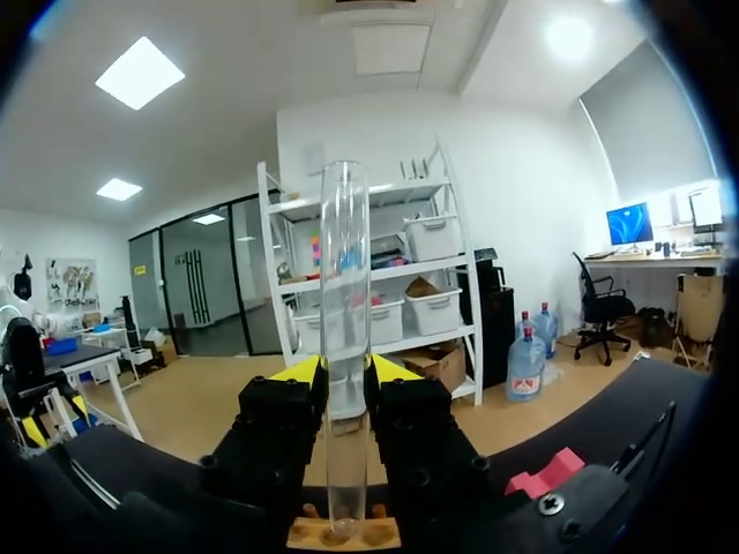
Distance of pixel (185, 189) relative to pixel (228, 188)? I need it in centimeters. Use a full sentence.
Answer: The actual distance between pixel (228, 188) and pixel (185, 189) is close to 79.8 cm.
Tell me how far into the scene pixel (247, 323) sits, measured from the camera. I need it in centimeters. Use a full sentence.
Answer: In camera coordinates, pixel (247, 323) has a depth of 318.5 cm.
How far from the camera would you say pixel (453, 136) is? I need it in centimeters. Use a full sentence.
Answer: From the lens, pixel (453, 136) is about 174.3 cm away.
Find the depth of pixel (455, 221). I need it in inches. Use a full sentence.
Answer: Pixel (455, 221) sits 51.0 in from the camera.
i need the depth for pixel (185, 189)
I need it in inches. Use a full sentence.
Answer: Pixel (185, 189) appears at a camera distance of 118.0 in.
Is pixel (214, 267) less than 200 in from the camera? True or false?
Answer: true
